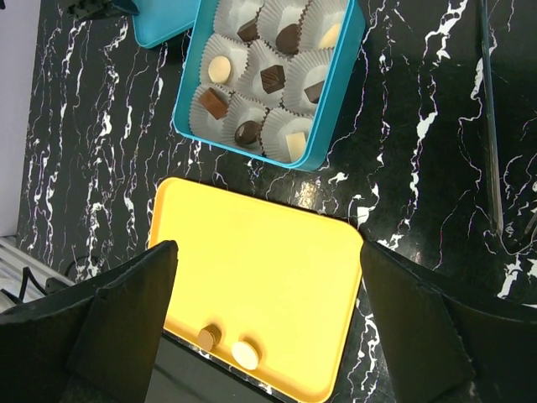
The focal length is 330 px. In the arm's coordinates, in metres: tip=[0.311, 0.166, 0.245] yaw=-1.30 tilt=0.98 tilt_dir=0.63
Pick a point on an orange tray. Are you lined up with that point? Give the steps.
Orange tray: at (269, 272)
Going straight down, the gripper lands at: (369, 226)
Gap right in the image ≈ -0.122 m
Gap up in the image ≈ -0.058 m
Image right, in the arm's axes = (cos(yaw), sin(yaw)) = (cos(-1.30), sin(-1.30)) = (0.267, -0.964)
Image up, in the arm's axes = (-sin(yaw), cos(yaw)) = (0.964, 0.267)
Move = gap right × image right + gap up × image up = -0.122 × (0.267, -0.964) + (-0.058) × (0.964, 0.267) = (-0.088, 0.102) m
Target = tip + move = (0.311, 0.166) + (-0.088, 0.102) = (0.223, 0.268) m
Distance to move = √((-0.088)² + 0.102²) = 0.135 m
Lined up (within 0.02 m)? 0.135 ≥ 0.02, so no
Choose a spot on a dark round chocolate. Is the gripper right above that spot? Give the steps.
Dark round chocolate: at (247, 133)
Going straight down, the gripper lands at: (369, 226)
Gap right in the image ≈ -0.139 m
Gap up in the image ≈ 0.111 m
Image right, in the arm's axes = (cos(yaw), sin(yaw)) = (cos(-1.30), sin(-1.30)) = (0.267, -0.964)
Image up, in the arm's axes = (-sin(yaw), cos(yaw)) = (0.964, 0.267)
Move = gap right × image right + gap up × image up = -0.139 × (0.267, -0.964) + 0.111 × (0.964, 0.267) = (0.070, 0.164) m
Target = tip + move = (0.311, 0.166) + (0.070, 0.164) = (0.381, 0.330) m
Distance to move = √(0.070² + 0.164²) = 0.178 m
Lined up (within 0.02 m)? 0.178 ≥ 0.02, so no
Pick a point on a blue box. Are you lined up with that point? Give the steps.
Blue box: at (353, 25)
Going straight down, the gripper lands at: (369, 226)
Gap right in the image ≈ -0.003 m
Gap up in the image ≈ 0.198 m
Image right, in the arm's axes = (cos(yaw), sin(yaw)) = (cos(-1.30), sin(-1.30)) = (0.267, -0.964)
Image up, in the arm's axes = (-sin(yaw), cos(yaw)) = (0.964, 0.267)
Move = gap right × image right + gap up × image up = -0.003 × (0.267, -0.964) + 0.198 × (0.964, 0.267) = (0.190, 0.056) m
Target = tip + move = (0.311, 0.166) + (0.190, 0.056) = (0.501, 0.222) m
Distance to move = √(0.190² + 0.056²) = 0.198 m
Lined up (within 0.02 m)? 0.198 ≥ 0.02, so no
